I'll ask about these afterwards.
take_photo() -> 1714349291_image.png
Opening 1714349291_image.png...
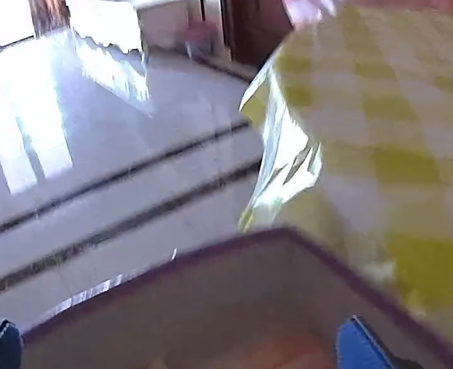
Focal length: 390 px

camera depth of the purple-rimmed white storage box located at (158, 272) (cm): 25
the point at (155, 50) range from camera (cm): 312
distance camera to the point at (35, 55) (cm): 365
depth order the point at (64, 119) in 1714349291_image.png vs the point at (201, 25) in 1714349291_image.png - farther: point at (201, 25) in 1714349291_image.png
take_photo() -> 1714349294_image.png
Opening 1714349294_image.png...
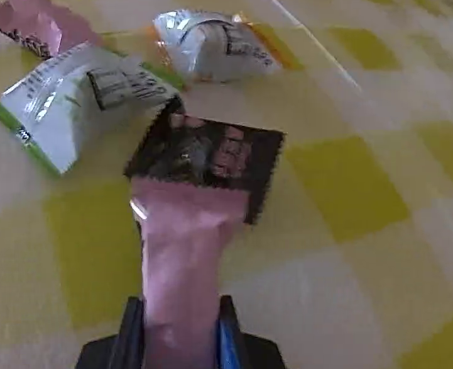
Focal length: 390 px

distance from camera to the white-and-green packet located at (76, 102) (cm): 15
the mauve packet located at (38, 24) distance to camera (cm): 19
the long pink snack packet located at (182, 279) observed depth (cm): 11
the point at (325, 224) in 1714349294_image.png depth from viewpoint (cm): 17
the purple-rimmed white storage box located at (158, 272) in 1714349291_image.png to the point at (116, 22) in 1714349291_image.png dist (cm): 331
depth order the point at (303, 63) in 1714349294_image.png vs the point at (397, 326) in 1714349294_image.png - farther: point at (303, 63) in 1714349294_image.png
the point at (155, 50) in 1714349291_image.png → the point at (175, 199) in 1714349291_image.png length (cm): 199
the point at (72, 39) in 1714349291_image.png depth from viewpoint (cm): 401
